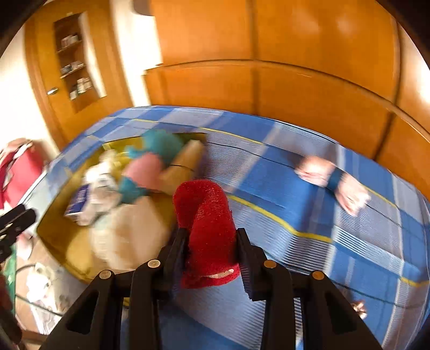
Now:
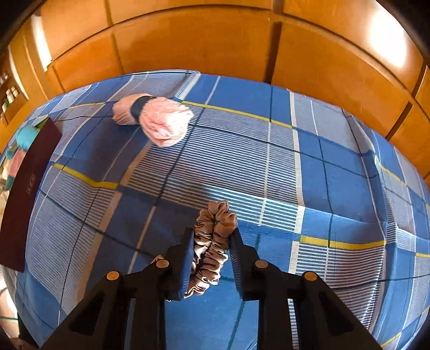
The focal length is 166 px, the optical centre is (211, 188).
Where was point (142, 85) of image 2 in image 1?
[299, 141]
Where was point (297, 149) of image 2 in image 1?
[400, 224]
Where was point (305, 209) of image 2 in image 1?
[404, 261]
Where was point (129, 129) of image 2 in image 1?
[314, 188]
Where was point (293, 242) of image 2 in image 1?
[399, 279]
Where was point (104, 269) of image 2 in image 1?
hidden
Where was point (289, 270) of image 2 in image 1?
[397, 294]
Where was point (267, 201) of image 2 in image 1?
[393, 256]
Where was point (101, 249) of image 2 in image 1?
hidden
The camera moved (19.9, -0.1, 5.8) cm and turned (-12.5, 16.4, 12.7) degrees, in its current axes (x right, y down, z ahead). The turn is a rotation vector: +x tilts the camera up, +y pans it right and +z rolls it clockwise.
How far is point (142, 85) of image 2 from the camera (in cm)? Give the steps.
Match in image 1: (299, 141)
Lens distortion: too large to triangulate
Depth by eye ≈ 26.4 cm
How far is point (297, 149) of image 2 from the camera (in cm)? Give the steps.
Match in image 1: (400, 224)
Lens distortion: too large to triangulate
Depth by eye ≈ 18.4 cm
